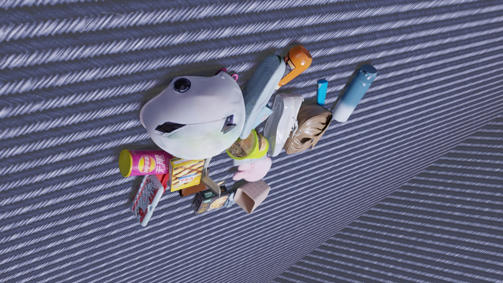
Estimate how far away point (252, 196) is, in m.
1.356
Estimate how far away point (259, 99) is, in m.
0.929
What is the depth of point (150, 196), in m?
1.031
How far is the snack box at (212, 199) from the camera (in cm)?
132.8
